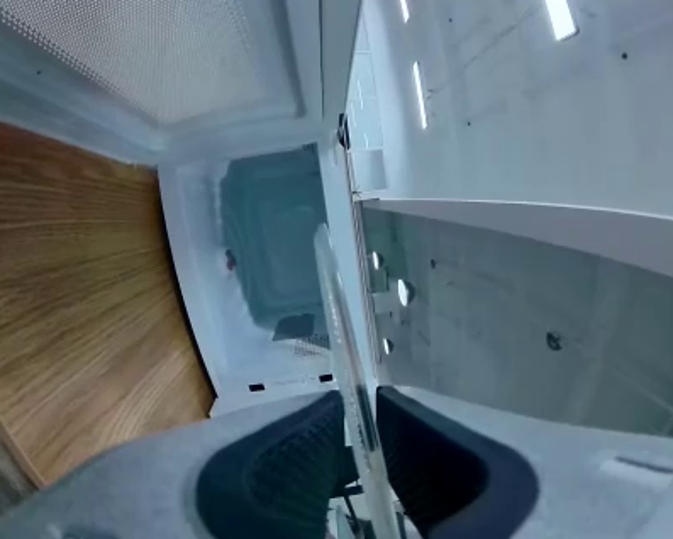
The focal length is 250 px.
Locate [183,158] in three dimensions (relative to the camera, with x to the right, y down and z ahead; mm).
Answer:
(-190, -135, 281)

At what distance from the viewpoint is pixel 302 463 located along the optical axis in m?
0.078

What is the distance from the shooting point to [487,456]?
51 mm

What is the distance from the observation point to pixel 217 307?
35.9cm

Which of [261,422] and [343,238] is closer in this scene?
[261,422]

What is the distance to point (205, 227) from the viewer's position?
35.0cm

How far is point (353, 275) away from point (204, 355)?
0.801 ft

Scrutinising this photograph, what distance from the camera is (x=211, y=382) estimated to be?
379 millimetres

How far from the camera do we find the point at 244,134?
0.256 m

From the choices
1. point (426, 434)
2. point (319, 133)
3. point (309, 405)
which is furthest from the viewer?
point (319, 133)

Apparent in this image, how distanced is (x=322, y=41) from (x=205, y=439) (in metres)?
0.163

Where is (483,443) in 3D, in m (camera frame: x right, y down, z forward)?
(0.040, 0.049, 0.056)

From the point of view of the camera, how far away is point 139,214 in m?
0.260

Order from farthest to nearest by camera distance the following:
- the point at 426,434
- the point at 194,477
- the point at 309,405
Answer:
the point at 309,405 > the point at 426,434 > the point at 194,477

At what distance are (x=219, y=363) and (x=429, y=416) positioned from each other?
34.7 centimetres

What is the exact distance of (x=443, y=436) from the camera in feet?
0.212

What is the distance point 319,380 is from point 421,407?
296 mm

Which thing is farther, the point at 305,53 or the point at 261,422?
the point at 305,53

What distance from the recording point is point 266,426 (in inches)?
2.95

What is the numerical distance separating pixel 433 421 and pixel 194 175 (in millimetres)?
378

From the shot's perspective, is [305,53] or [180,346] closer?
[305,53]

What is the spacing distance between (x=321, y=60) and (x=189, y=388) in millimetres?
396

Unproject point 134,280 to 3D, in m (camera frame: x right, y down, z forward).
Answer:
(-0.223, 0.012, 0.248)
